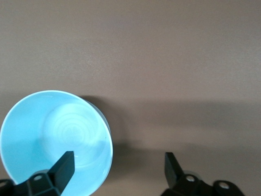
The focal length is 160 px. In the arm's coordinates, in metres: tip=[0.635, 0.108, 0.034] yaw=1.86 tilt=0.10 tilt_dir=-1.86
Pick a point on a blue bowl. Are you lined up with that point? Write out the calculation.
Blue bowl: at (49, 134)
Going straight down, the gripper lands at: (125, 142)
Offset right in the image ≈ -0.098 m
Offset up in the image ≈ 0.011 m
Image right, in the arm's axes = (cos(yaw), sin(yaw)) = (cos(1.86), sin(1.86)) = (-0.285, 0.958)
Image up, in the arm's axes = (-sin(yaw), cos(yaw)) = (-0.958, -0.285)
Move = offset right × image right + offset up × image up = -0.098 × (-0.285, 0.958) + 0.011 × (-0.958, -0.285) = (0.017, -0.097) m
Target = tip + move = (0.635, 0.108) + (0.017, -0.097) = (0.652, 0.011) m
Length of the move = √(0.017² + (-0.097)²) = 0.098 m
Lined up (within 0.02 m)? 0.098 ≥ 0.02, so no
